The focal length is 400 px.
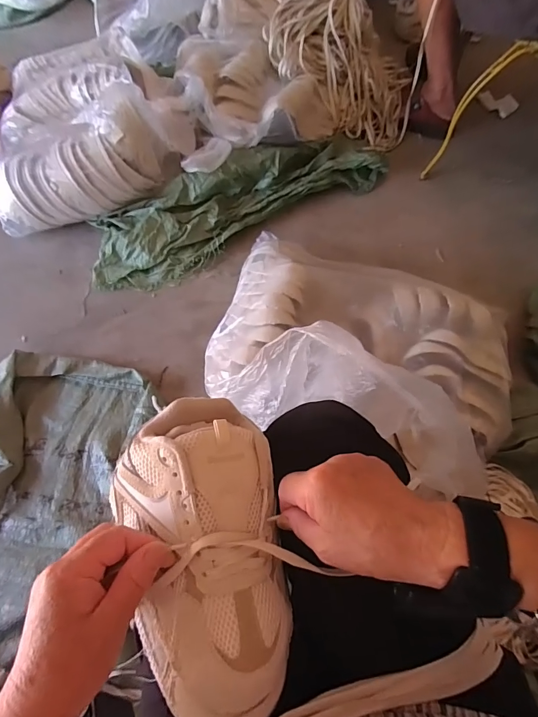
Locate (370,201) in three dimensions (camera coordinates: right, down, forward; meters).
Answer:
(0.278, -0.422, 1.106)

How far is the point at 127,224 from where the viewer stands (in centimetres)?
98.7

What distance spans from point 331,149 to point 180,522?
104.2cm

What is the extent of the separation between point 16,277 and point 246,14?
844mm

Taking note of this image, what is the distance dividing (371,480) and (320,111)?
1.054m

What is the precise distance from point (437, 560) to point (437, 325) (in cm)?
53.4

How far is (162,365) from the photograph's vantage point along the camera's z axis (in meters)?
0.848

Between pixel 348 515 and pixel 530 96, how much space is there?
1.539 meters

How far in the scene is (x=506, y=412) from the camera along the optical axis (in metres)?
0.658

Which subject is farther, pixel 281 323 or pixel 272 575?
pixel 281 323

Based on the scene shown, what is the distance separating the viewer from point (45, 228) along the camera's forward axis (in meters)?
1.005

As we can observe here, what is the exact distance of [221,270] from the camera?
3.132 feet

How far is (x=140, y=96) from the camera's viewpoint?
0.877 m

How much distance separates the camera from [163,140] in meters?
0.968

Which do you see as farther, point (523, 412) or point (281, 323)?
point (523, 412)

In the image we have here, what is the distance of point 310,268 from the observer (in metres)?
0.721

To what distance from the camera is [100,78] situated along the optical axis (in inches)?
37.85

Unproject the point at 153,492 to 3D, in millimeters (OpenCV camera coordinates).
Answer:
(-87, 102, 298)

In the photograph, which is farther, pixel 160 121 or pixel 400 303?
pixel 160 121

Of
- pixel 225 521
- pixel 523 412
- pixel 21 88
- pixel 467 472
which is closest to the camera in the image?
pixel 225 521

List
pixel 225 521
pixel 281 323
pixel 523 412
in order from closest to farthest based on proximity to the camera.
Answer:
pixel 225 521
pixel 281 323
pixel 523 412

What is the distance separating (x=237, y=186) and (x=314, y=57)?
35.7cm

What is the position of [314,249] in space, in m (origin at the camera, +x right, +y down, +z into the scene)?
(0.117, -0.271, 1.024)
